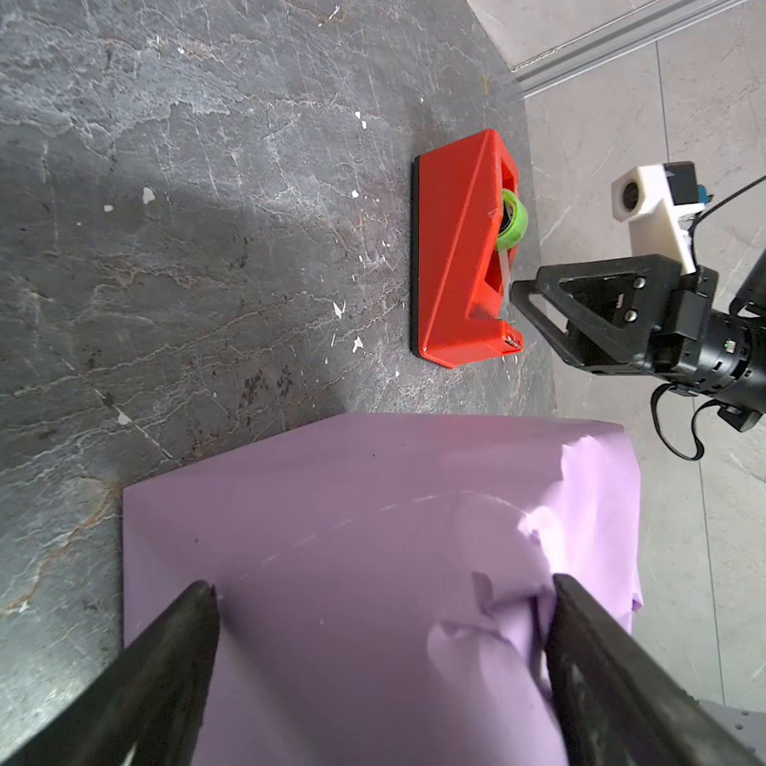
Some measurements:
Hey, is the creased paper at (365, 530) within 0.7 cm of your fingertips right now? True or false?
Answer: false
